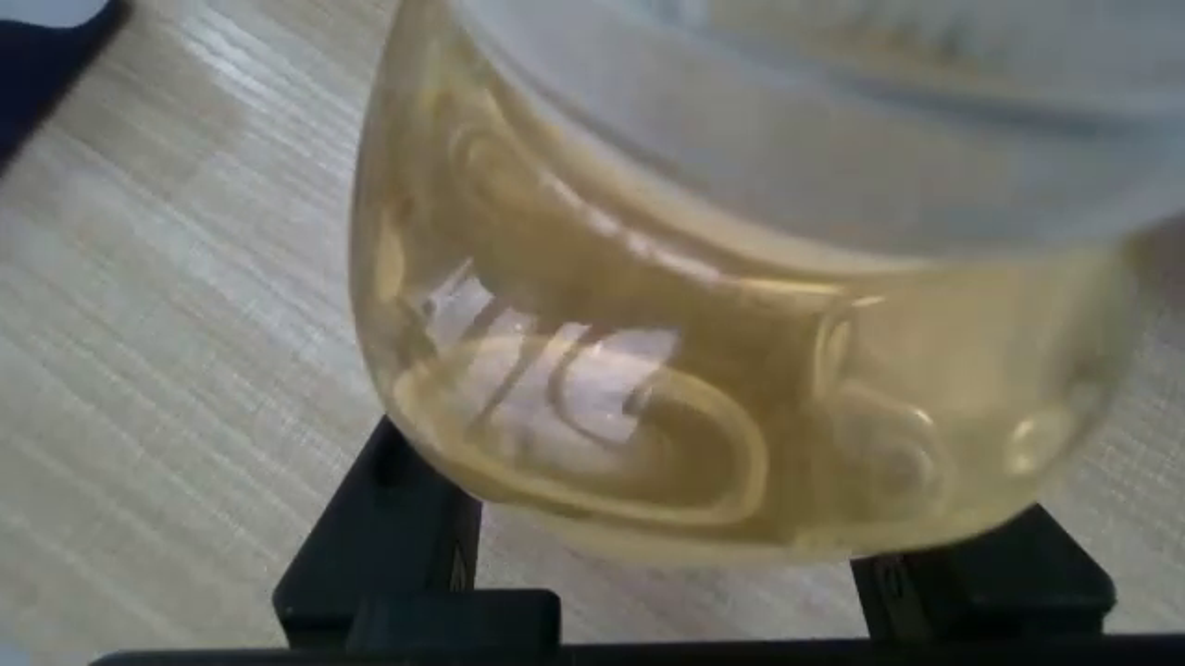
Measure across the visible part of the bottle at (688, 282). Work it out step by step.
True size ≈ 25.7 cm
Edge pixels: (352, 282), (1130, 282)
Size in pixels = 1130 - 352 = 778 px
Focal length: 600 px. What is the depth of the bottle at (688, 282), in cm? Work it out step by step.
Depth = focal length * true size / size in pixels = 600 * 25.7 / 778 = 19.8 cm
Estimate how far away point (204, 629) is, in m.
0.185
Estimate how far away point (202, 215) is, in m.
0.222
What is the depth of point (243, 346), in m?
0.208
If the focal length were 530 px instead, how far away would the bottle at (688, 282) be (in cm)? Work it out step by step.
Depth = focal length * true size / size in pixels = 530 * 25.7 / 778 = 17.5 cm
